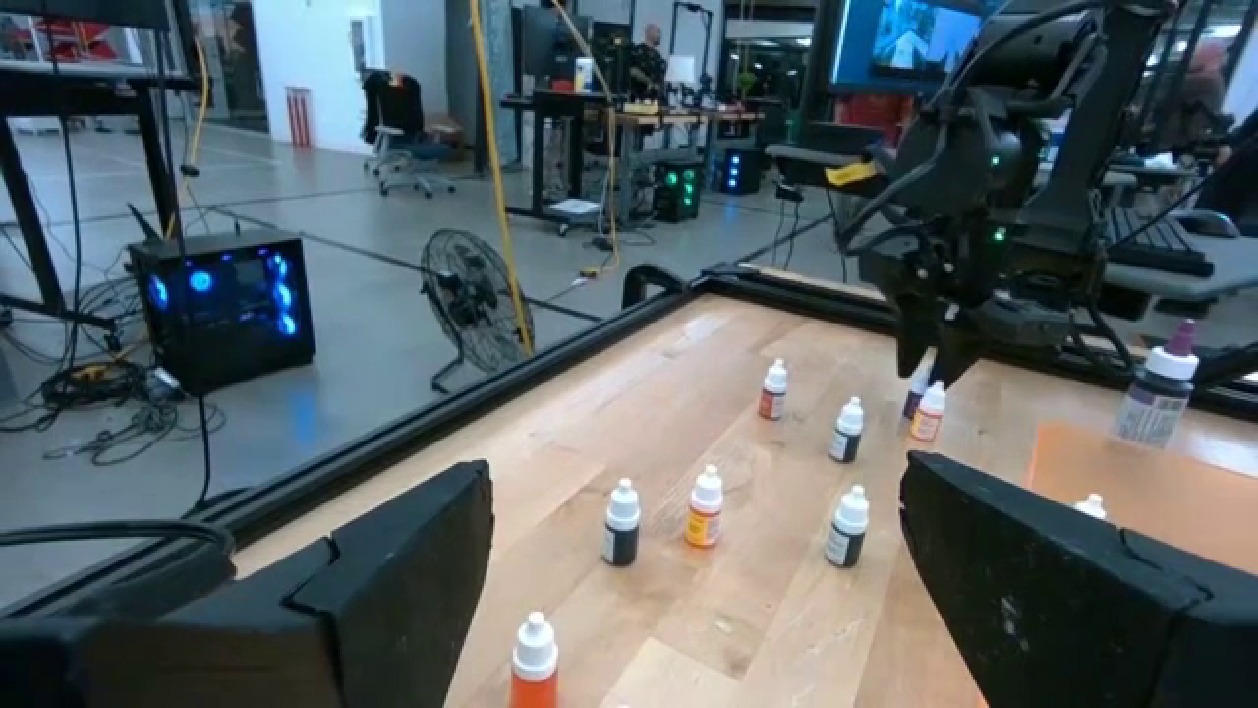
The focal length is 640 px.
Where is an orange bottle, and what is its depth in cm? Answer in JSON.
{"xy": [535, 657], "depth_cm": 25.3}
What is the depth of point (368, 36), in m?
4.69
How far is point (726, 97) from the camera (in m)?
4.21
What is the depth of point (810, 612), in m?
0.33
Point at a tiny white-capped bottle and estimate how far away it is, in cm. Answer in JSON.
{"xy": [850, 524], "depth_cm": 35.4}
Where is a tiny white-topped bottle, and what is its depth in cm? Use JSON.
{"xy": [850, 423], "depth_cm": 45.8}
